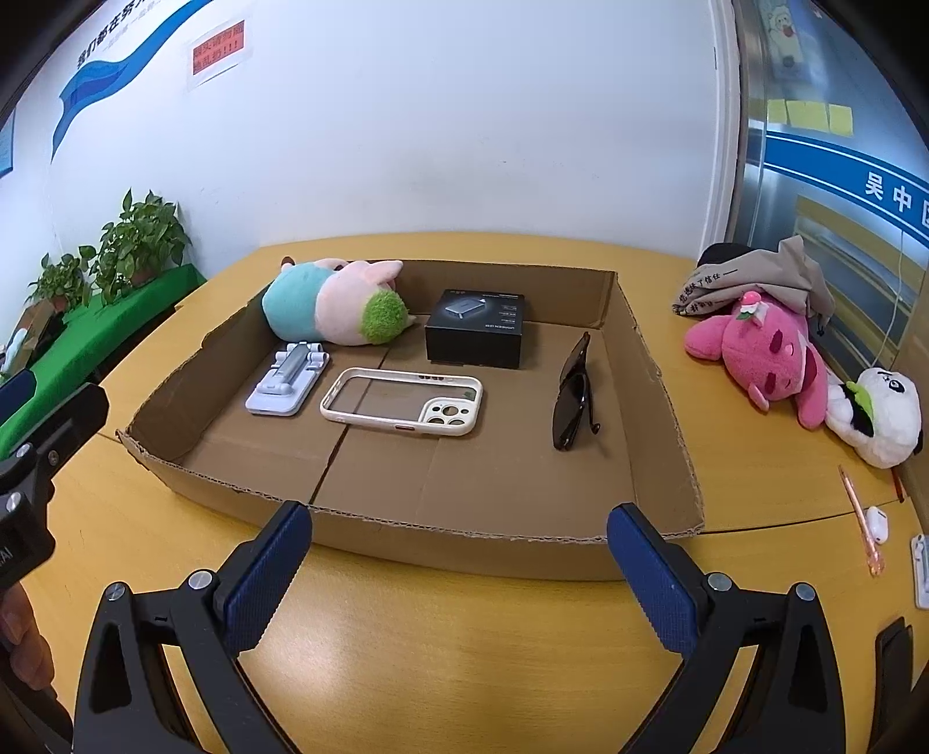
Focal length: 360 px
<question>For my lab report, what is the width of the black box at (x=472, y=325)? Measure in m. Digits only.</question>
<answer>0.098</answer>
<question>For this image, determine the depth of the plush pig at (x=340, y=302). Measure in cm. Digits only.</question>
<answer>36.1</answer>
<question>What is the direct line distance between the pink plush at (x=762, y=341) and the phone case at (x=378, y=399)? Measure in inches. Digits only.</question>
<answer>17.1</answer>
